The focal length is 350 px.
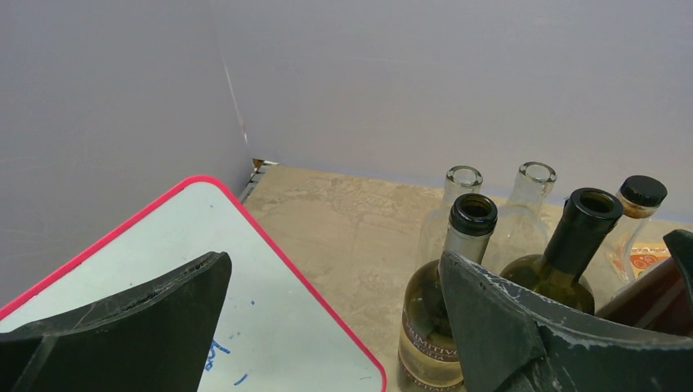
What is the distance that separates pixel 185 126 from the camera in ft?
1.828

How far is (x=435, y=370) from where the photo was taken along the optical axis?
309 mm

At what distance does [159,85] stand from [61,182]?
0.186 m

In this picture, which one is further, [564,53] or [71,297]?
[564,53]

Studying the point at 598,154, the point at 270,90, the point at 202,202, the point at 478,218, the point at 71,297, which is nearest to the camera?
the point at 478,218

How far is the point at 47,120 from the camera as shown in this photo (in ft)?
1.195

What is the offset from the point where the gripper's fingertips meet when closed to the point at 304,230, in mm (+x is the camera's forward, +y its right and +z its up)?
(452, -73, -28)

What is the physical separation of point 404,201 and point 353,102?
0.198 metres

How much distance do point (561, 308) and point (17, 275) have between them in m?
0.490

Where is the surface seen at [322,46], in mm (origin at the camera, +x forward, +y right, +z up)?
(551, -46, 242)

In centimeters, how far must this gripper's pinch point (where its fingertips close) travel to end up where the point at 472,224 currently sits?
10.6

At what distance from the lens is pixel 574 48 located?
455 millimetres

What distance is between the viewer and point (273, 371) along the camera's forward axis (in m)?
0.309

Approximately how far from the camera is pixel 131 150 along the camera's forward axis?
471mm

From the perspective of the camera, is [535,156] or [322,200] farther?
[322,200]

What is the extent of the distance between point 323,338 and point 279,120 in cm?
45.2

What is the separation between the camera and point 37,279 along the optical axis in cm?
38.3

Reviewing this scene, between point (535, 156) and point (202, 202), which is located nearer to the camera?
point (202, 202)

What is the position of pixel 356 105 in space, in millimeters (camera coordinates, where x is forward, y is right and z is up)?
(603, 9, 161)

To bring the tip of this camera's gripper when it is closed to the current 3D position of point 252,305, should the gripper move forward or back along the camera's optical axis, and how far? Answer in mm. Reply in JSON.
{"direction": "forward", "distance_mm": 162}

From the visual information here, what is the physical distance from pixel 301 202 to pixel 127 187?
27.8 cm

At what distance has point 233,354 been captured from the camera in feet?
0.959

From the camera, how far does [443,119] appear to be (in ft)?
1.883

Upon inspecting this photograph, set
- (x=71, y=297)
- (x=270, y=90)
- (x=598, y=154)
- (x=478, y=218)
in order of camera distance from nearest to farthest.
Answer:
(x=478, y=218) → (x=71, y=297) → (x=598, y=154) → (x=270, y=90)

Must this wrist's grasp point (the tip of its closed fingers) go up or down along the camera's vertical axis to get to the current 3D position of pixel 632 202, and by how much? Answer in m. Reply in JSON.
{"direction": "up", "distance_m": 0.023}

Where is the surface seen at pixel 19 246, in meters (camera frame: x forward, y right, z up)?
(0.359, -0.344, -0.048)

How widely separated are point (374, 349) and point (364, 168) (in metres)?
0.352
